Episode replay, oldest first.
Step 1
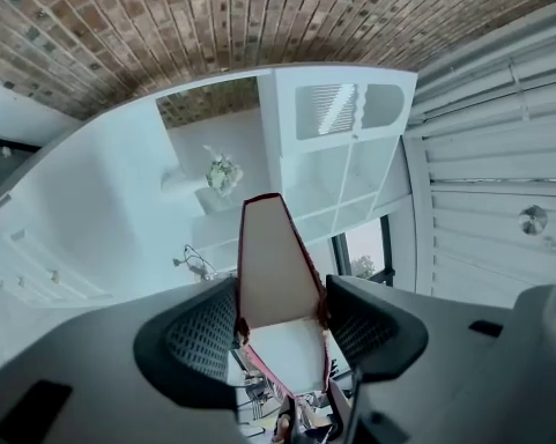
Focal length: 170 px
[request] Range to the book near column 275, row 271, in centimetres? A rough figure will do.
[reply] 11
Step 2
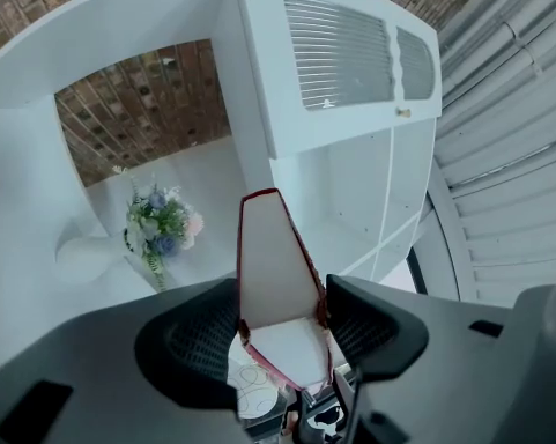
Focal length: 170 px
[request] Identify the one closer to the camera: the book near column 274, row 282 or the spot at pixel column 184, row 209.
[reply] book near column 274, row 282
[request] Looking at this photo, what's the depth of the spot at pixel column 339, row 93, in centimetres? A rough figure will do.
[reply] 24
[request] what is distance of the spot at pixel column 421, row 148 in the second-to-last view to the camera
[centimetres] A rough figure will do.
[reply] 142
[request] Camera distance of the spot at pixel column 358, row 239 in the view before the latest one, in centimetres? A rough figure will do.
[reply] 209
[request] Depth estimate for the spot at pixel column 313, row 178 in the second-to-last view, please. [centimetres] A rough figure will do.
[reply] 111
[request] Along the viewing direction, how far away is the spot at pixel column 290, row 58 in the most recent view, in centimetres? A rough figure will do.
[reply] 17
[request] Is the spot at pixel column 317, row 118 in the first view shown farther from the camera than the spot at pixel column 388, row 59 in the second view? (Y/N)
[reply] Y.
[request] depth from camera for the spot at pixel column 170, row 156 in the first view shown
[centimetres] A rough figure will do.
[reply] 69
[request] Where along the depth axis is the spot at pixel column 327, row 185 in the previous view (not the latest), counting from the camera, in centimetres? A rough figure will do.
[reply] 103
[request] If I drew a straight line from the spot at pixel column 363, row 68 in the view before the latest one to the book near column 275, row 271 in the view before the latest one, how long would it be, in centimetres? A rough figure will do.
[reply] 71
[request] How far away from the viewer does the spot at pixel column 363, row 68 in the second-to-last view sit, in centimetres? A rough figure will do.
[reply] 43
